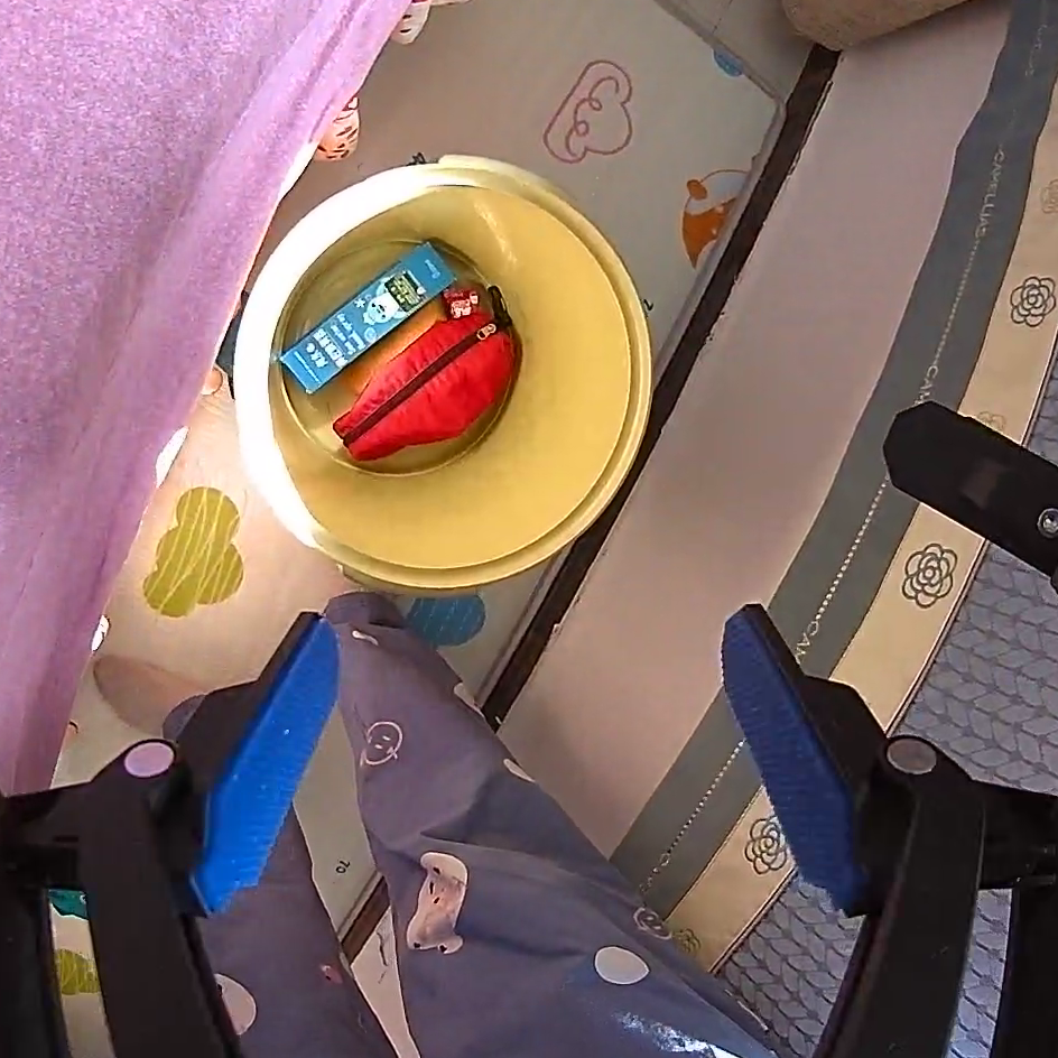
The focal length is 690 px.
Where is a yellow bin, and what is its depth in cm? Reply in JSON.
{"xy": [608, 472], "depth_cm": 48.9}
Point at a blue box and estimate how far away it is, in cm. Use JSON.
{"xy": [368, 328], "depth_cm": 60.9}
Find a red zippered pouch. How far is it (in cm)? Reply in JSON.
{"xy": [434, 400], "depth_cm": 63.9}
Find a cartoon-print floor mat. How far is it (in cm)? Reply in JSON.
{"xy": [616, 71], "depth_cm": 70.1}
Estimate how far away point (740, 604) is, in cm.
50.1
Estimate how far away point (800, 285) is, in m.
0.620
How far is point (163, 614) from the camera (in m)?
0.639
